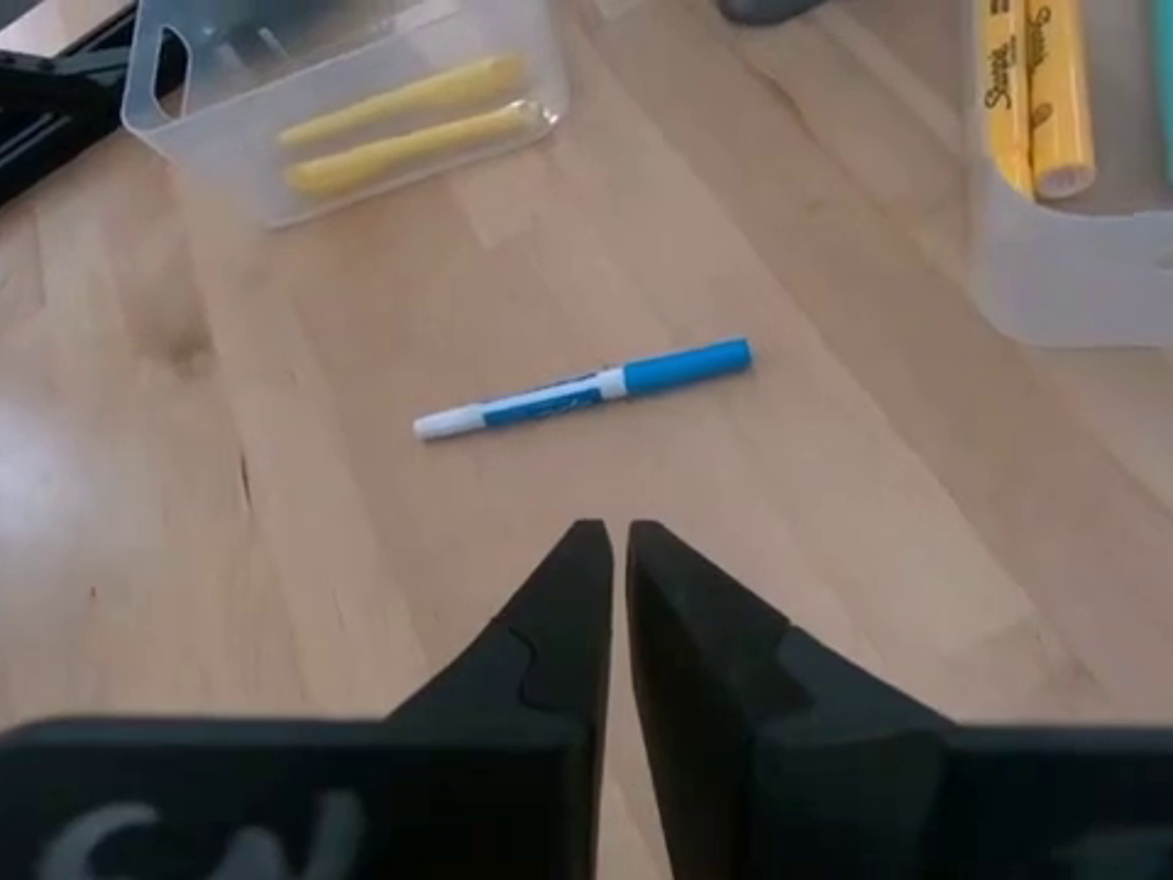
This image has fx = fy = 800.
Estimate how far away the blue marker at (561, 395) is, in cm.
31.6
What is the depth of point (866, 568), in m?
0.258
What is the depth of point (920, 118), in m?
0.315
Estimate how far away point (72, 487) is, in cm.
38.8
